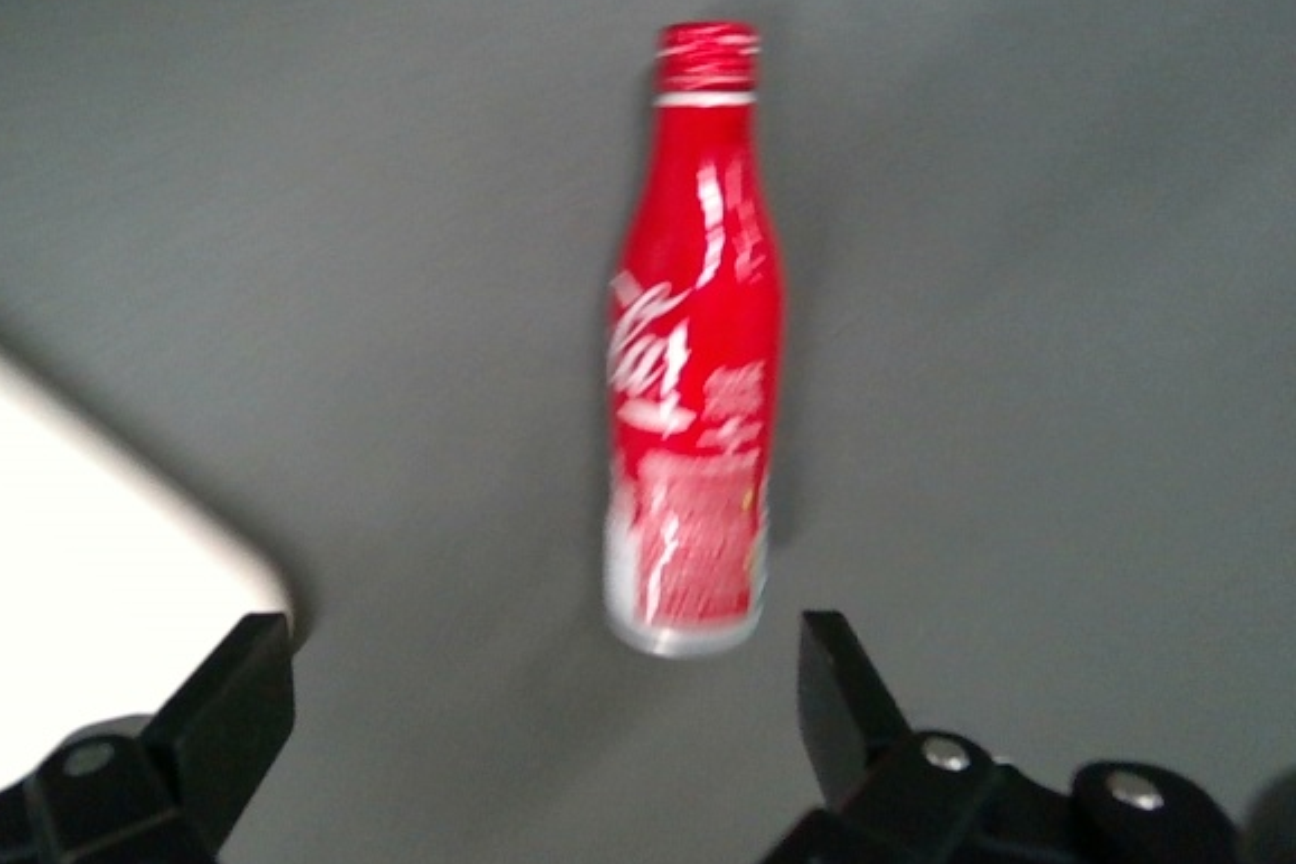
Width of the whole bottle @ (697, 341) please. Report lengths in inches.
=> 1.9
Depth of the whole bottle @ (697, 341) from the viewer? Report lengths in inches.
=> 9.0
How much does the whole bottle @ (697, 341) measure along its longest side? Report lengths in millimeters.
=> 181
